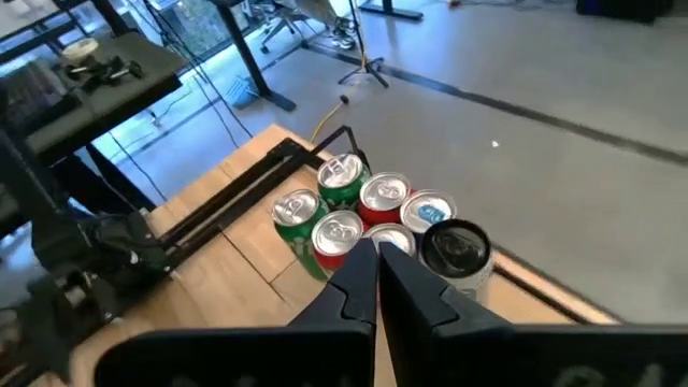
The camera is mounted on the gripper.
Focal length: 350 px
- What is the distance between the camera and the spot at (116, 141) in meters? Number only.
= 2.64
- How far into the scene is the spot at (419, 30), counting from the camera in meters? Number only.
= 2.78
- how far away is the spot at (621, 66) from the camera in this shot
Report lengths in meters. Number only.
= 1.90
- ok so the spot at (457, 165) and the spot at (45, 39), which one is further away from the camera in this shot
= spot at (45, 39)
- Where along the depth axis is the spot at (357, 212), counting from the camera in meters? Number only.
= 0.41
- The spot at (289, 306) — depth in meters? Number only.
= 0.50
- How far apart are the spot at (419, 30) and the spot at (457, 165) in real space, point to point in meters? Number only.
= 1.57
